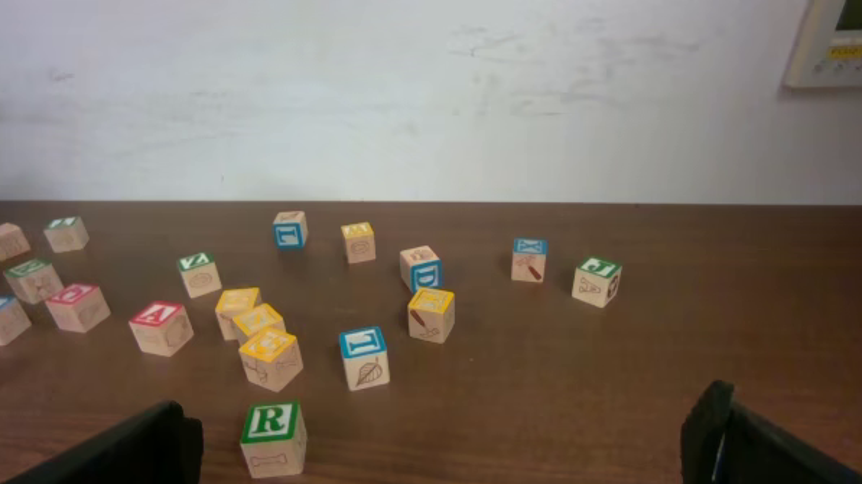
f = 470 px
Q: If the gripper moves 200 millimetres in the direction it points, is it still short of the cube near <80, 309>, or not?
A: yes
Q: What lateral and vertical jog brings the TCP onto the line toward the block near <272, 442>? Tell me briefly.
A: Roughly 84 millimetres left and 135 millimetres down.
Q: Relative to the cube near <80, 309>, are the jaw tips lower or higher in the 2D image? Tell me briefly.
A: In the 2D image, the jaw tips appear lower than the cube near <80, 309>.
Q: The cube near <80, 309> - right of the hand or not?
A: no
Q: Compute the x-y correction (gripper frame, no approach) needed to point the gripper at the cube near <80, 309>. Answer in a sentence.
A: It's 295 millimetres left and 137 millimetres down in the gripper's frame.
